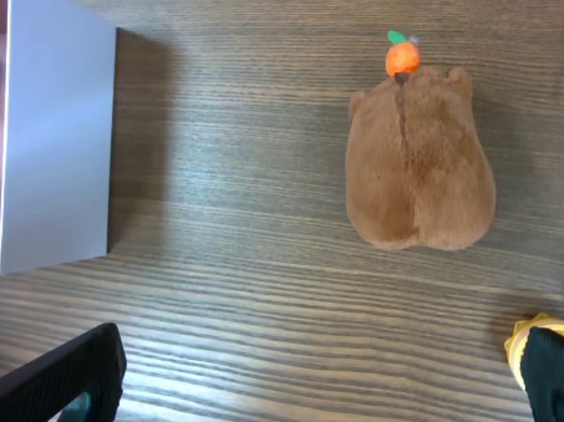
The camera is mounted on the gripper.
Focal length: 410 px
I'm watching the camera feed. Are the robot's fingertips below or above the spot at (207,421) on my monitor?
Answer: above
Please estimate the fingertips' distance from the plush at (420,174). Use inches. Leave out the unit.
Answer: 4.9
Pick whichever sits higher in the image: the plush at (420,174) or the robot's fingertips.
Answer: the plush at (420,174)
